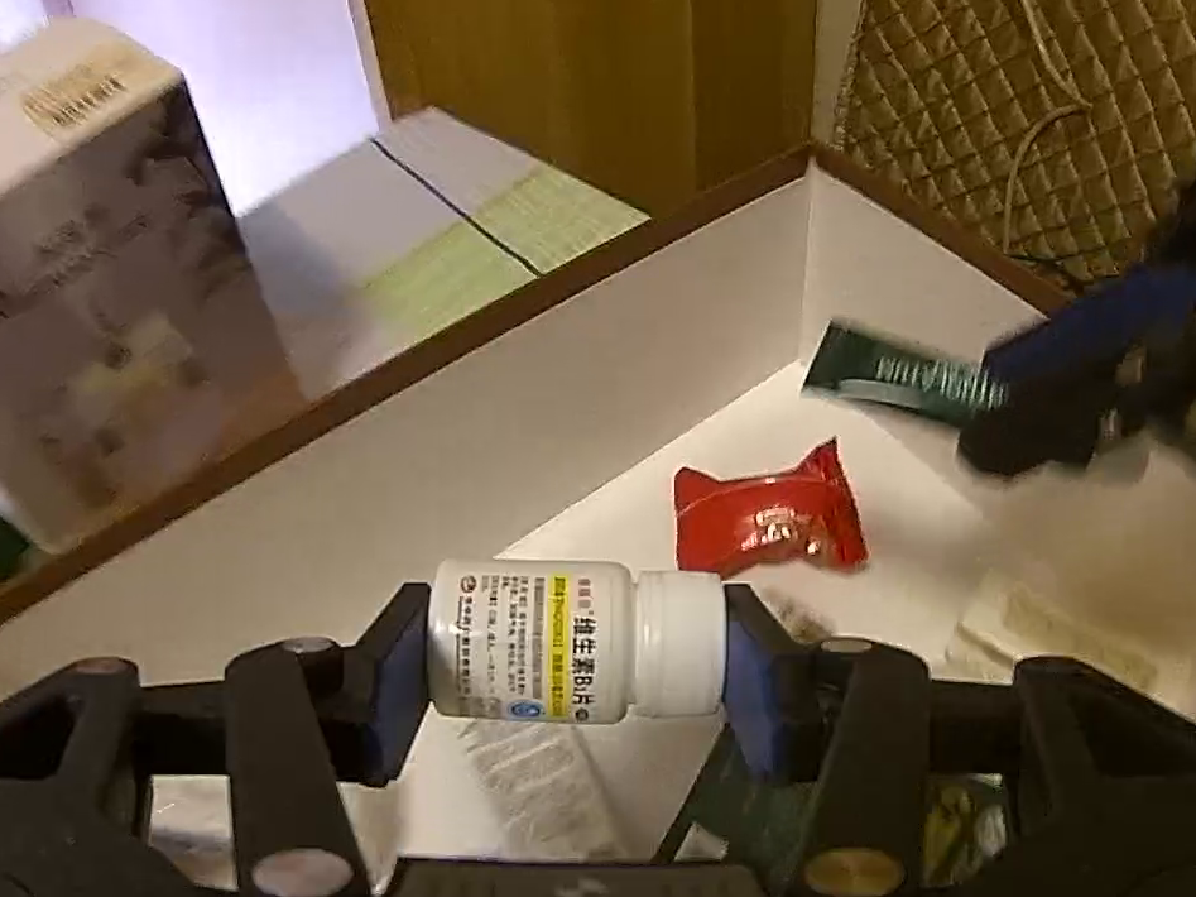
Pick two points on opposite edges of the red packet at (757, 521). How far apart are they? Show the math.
Actual span ≈ 6.8 cm
Opposite edges: (675, 537), (856, 502)
Apparent span = √((856 - 675)² + (537 - 502)²) = 184 px
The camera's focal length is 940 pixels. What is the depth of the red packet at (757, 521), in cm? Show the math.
Depth = focal length × actual span / apparent span = 940 × 6.8 / 184 = 34.7 cm
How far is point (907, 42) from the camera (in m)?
0.738
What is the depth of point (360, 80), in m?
0.578
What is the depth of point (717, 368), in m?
0.373
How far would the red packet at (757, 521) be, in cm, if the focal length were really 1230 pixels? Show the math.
Depth = focal length × actual span / apparent span = 1230 × 6.8 / 184 = 45.5 cm
